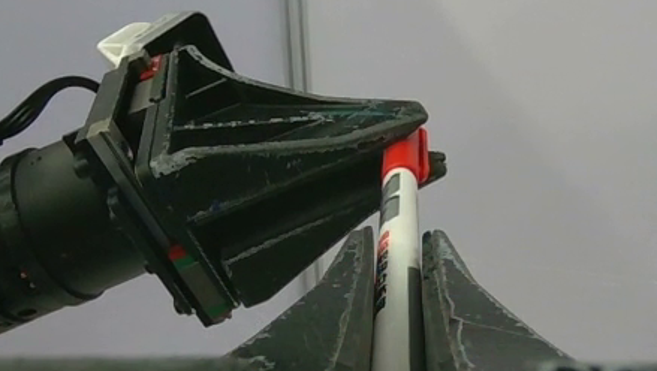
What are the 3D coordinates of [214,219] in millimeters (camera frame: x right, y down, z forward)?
(-35, 10, 210)

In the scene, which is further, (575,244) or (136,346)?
(136,346)

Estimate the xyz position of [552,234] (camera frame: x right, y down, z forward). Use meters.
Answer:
(0.290, 0.063, 0.808)

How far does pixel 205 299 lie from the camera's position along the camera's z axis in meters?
0.219

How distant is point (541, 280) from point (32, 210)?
2.355 feet

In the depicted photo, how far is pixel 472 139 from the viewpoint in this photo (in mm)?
868

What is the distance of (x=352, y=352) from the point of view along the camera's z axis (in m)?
0.085

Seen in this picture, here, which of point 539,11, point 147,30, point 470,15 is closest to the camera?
point 147,30

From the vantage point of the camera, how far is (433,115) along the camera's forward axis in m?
0.906

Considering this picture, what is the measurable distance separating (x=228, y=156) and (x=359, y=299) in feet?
0.332

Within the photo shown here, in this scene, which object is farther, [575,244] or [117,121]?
[575,244]

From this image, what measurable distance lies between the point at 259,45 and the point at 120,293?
1.328ft

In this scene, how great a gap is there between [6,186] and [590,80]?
683mm

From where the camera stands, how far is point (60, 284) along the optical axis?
23.5 centimetres

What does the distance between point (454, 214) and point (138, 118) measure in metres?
0.715

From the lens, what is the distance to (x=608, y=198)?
0.754 meters

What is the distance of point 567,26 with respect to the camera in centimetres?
76.0

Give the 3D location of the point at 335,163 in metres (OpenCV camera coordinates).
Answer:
(0.003, -0.007, 0.199)

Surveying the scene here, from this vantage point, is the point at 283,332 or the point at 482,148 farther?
the point at 482,148

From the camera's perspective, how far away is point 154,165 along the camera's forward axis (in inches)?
7.63

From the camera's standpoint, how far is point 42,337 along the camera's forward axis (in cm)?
77.4

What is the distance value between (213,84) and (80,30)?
2.016 ft

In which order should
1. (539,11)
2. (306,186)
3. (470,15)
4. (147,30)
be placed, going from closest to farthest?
(306,186), (147,30), (539,11), (470,15)
